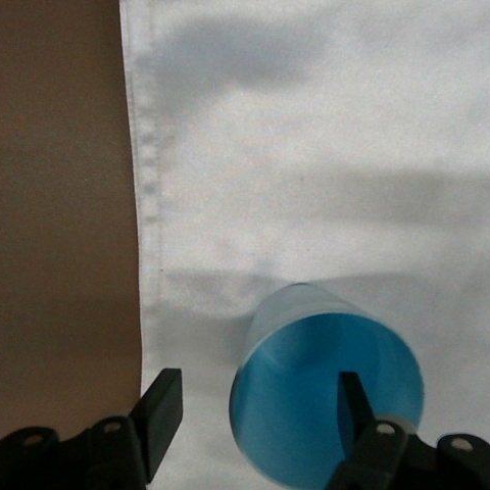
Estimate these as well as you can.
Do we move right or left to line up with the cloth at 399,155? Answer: right
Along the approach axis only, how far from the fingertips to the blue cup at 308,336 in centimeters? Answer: 6.5 cm
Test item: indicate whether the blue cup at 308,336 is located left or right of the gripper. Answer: right
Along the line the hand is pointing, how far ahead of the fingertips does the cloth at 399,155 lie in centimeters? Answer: 6.4 cm
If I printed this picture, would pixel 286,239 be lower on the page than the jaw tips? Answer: no
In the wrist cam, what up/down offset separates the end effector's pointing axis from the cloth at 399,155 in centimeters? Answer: up 10.9 cm
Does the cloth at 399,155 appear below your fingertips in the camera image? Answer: no
